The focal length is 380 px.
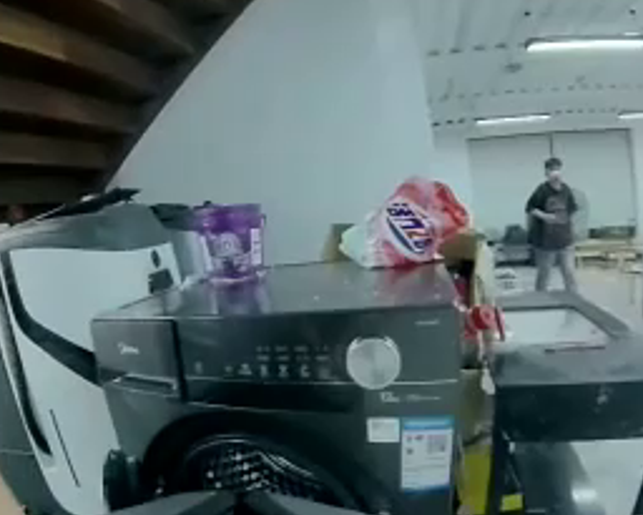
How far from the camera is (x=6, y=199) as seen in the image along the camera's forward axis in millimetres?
1513

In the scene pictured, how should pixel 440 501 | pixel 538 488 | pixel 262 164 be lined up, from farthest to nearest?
pixel 262 164
pixel 538 488
pixel 440 501

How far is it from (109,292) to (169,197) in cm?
134.7

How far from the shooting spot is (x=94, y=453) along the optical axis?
758 millimetres

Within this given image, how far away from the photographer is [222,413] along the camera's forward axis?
0.506 m

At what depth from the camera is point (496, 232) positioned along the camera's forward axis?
627.6 cm

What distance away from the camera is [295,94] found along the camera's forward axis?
1854 mm

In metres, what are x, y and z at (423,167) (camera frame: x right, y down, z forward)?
(0.606, -0.536, 2.271)

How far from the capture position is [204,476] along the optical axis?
0.550m

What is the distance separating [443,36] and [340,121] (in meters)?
2.404

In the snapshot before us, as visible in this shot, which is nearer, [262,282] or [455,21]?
[262,282]

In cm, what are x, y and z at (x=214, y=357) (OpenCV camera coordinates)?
(-14.7, 13.9, 49.9)

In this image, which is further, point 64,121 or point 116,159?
point 116,159

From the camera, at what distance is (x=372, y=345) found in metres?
0.439

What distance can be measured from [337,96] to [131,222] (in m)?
1.274

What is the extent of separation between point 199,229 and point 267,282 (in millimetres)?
226

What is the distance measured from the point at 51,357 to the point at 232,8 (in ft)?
6.040

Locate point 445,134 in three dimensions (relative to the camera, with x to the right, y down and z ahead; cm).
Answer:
(196.8, -193.1, 594.3)

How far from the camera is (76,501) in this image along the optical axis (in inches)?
29.85

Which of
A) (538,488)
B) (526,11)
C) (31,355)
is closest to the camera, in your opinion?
(31,355)

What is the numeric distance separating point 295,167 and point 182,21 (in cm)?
93.3

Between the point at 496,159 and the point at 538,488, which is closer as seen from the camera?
the point at 538,488

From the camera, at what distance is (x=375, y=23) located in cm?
174.9
